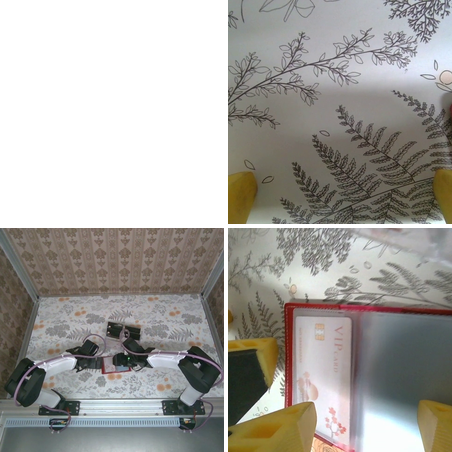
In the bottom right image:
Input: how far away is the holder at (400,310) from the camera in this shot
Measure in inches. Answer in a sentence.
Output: It's 4 in away.
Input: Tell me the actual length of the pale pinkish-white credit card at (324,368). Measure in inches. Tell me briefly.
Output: 4 in, roughly.
